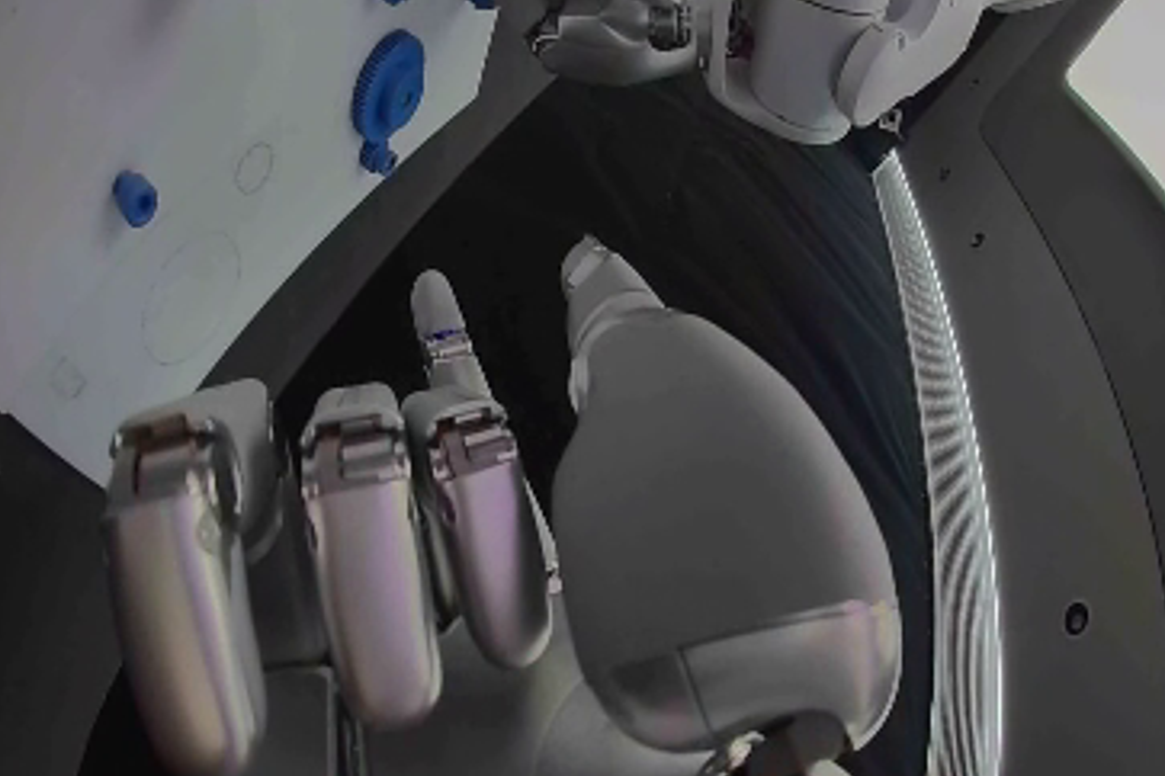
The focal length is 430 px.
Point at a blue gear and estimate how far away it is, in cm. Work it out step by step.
Pixel: (389, 88)
Edges: (359, 163), (409, 38)
Apparent span = sqrt((409 - 359)^2 + (163 - 38)^2) = 135 px
Actual span ≈ 7.6 cm
Distance from the camera = focal length * actual span / apparent span = 430 * 7.6 / 135 = 24.2 cm
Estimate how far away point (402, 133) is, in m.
0.30
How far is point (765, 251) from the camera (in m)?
1.29
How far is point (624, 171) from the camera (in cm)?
114.0
